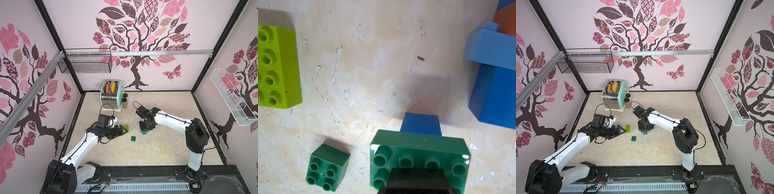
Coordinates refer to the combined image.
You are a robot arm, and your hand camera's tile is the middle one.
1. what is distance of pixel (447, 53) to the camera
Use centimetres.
around 13.3 centimetres
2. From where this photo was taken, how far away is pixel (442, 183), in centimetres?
around 7.5 centimetres
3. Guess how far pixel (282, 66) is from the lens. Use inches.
around 6.0 inches
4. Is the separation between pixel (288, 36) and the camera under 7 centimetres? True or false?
false
